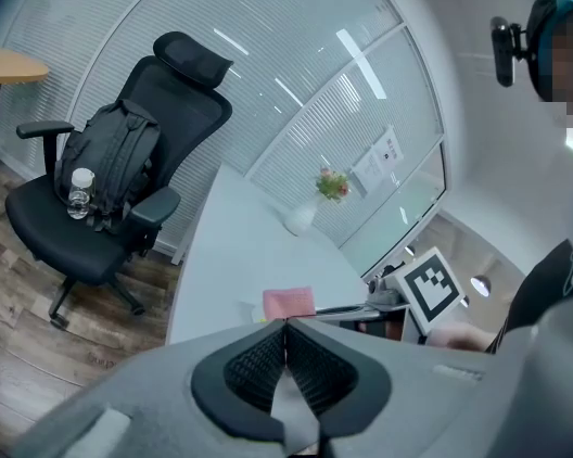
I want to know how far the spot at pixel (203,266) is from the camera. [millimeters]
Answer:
214mm.
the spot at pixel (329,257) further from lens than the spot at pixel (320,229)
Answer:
No.
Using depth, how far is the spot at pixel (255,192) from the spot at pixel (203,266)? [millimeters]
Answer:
634mm.
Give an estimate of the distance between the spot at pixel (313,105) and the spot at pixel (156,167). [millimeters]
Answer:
863mm.
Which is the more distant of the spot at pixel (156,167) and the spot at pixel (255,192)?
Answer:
The spot at pixel (255,192).
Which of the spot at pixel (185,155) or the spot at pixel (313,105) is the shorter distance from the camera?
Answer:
The spot at pixel (185,155).
